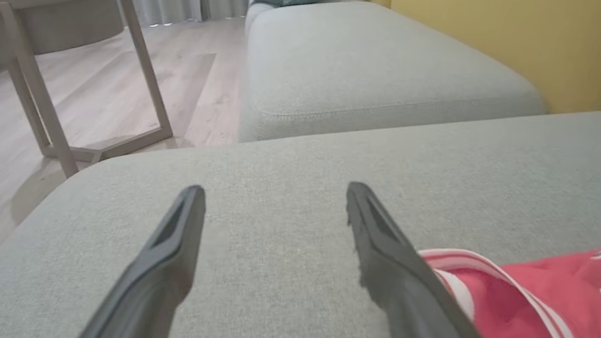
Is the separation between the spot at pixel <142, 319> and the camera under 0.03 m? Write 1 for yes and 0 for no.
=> 0
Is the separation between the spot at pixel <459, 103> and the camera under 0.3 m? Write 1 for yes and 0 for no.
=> 0
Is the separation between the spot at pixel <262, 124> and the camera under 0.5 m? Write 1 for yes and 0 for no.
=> 0
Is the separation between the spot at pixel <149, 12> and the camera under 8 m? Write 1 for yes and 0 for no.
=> 1
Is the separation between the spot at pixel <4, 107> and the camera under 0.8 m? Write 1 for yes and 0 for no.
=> 0
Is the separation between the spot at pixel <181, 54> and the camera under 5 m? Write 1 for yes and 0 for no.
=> 1
